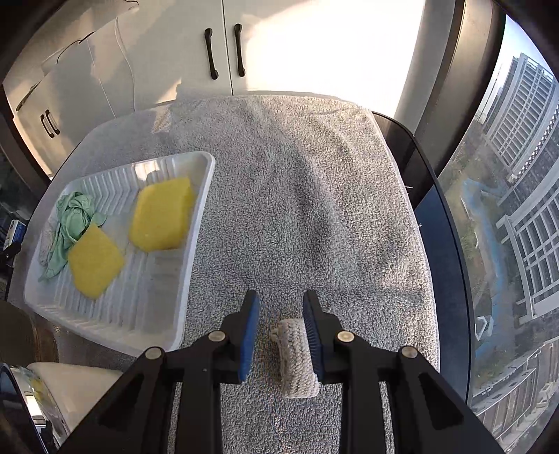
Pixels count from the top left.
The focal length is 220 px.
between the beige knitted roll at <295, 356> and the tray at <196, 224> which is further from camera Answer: the tray
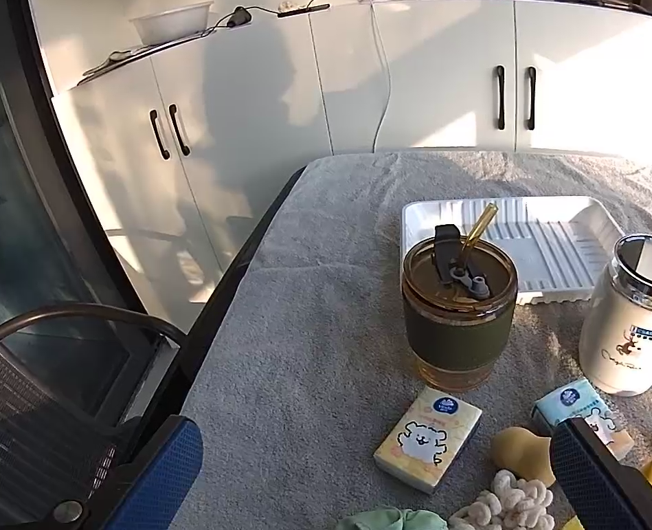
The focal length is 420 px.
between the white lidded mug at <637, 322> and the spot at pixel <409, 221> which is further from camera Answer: the spot at pixel <409, 221>
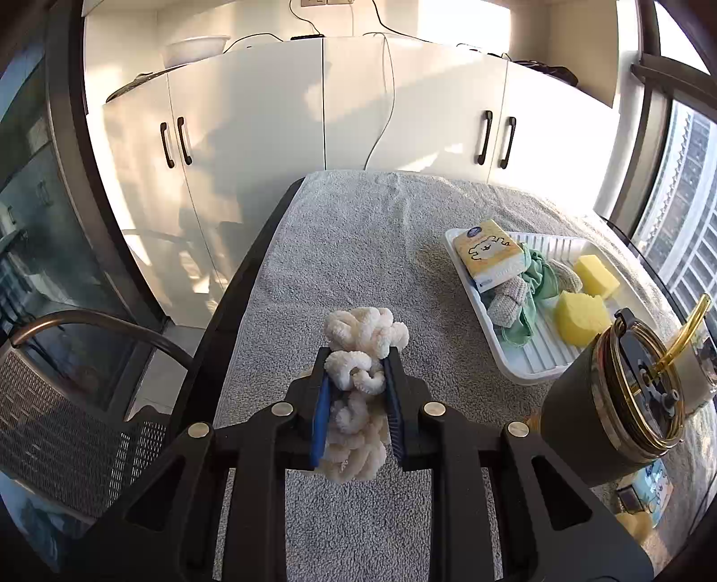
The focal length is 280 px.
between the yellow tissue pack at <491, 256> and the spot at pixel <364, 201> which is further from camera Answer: the spot at pixel <364, 201>
